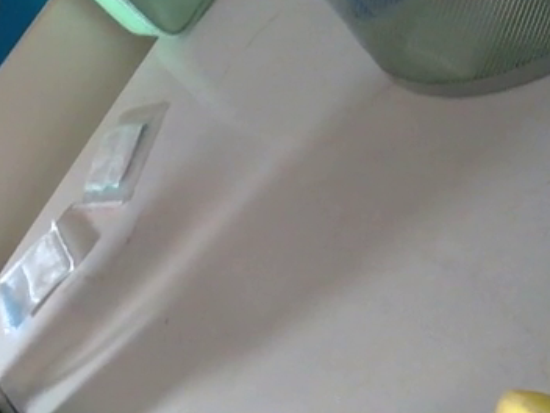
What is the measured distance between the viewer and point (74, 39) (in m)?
0.776

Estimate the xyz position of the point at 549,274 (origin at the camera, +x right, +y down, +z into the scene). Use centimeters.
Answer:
(14.9, 3.7, 35.8)

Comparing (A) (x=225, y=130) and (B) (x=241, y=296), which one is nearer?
(B) (x=241, y=296)

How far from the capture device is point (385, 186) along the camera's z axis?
0.453 metres

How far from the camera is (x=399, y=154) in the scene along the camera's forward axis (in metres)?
0.462

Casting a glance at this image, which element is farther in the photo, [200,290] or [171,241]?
[171,241]

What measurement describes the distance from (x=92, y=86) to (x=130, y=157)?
0.198m

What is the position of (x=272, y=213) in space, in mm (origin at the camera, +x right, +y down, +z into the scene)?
(-3, 6, 503)

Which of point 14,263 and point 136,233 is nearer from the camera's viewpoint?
point 136,233

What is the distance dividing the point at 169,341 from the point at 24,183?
397mm

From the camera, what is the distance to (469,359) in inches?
14.03

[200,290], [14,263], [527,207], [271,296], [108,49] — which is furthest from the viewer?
[108,49]

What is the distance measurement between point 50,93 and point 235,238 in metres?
0.405

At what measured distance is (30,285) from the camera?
2.143ft

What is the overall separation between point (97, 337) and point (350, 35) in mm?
359

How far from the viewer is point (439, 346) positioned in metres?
0.370

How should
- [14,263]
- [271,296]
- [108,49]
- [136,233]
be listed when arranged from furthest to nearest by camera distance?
[108,49], [14,263], [136,233], [271,296]

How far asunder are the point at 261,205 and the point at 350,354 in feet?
0.529

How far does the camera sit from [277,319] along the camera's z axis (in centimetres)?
44.4

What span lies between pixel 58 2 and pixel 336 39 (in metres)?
0.391

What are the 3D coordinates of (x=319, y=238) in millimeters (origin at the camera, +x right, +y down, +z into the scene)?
(32, 24, 462)

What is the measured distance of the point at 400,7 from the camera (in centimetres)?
39.5

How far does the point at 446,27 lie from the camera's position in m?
0.404
